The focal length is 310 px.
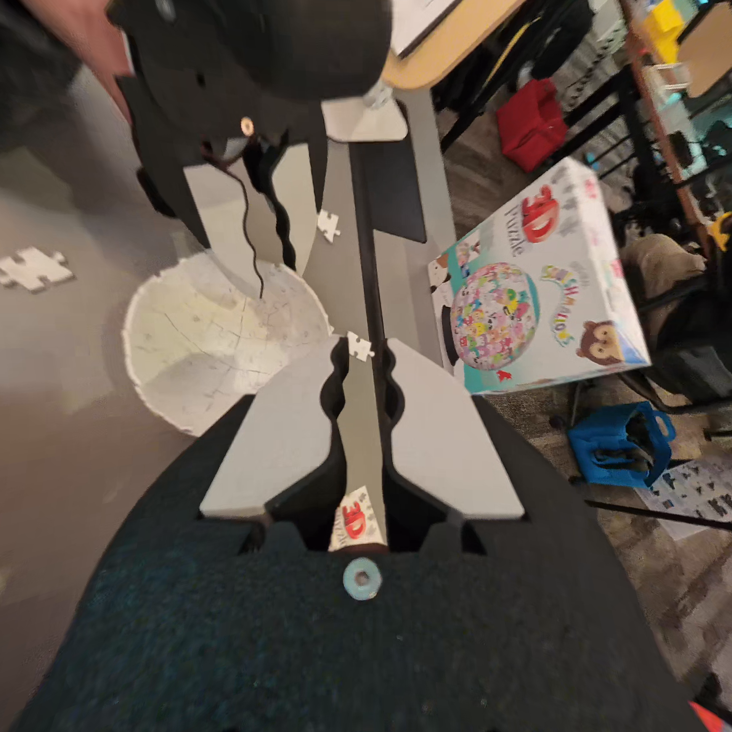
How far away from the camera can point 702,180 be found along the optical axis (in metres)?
1.479

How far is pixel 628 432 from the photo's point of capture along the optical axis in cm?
158.5

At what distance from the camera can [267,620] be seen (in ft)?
0.146

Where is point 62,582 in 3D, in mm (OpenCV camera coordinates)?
(-193, 137, 195)

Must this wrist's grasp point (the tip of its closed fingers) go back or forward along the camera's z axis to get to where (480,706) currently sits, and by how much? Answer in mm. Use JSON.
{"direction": "back", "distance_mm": 105}

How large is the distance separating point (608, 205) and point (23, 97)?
379.4cm

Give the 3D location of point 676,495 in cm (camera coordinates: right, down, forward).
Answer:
(154.9, 64.5, 153.4)

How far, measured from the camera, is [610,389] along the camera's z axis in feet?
6.597

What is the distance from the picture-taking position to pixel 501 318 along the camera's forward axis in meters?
0.332

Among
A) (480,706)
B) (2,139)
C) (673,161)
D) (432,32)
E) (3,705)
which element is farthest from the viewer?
(673,161)

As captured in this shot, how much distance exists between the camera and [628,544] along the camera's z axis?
1674mm

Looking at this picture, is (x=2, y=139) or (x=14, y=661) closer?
(x=14, y=661)

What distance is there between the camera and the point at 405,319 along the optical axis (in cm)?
39.4

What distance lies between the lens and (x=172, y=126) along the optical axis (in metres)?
0.135

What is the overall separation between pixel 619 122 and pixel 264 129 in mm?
5216

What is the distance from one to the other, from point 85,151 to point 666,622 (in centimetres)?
284.3

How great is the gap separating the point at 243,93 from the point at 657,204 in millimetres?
2325

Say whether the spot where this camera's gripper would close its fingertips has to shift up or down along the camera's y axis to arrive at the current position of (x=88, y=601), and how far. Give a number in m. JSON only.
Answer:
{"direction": "down", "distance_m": 0.048}

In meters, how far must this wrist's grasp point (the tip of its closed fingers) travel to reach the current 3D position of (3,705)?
0.288

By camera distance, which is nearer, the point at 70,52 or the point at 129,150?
the point at 70,52

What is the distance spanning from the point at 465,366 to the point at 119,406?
340 mm

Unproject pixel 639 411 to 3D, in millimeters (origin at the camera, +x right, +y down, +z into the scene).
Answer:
(1432, 241, 1609)

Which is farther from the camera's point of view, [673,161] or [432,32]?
[673,161]

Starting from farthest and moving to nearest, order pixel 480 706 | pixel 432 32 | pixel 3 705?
pixel 432 32, pixel 3 705, pixel 480 706

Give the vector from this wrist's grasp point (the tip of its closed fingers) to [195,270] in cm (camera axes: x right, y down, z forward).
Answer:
(-11.4, -5.4, 6.3)

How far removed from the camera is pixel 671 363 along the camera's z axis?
1165mm

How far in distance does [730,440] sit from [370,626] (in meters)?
4.445
